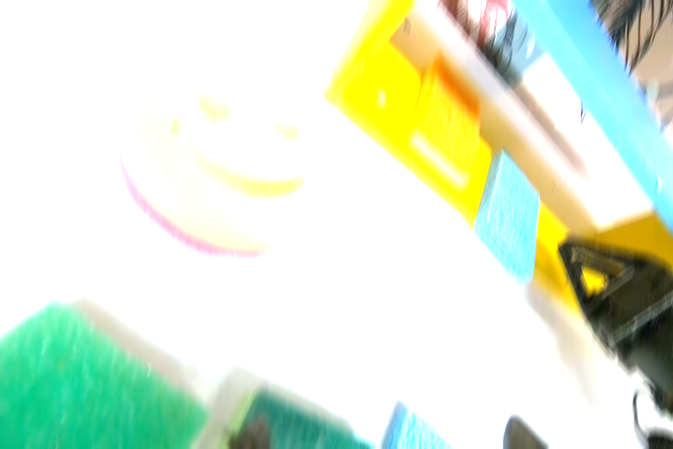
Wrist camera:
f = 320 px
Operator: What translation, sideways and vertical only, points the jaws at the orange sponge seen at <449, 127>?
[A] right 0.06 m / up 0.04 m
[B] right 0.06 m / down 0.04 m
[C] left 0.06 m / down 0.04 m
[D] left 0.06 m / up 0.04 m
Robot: A
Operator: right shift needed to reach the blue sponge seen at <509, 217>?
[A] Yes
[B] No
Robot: A
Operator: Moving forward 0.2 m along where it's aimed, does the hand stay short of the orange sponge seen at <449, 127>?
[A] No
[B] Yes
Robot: B
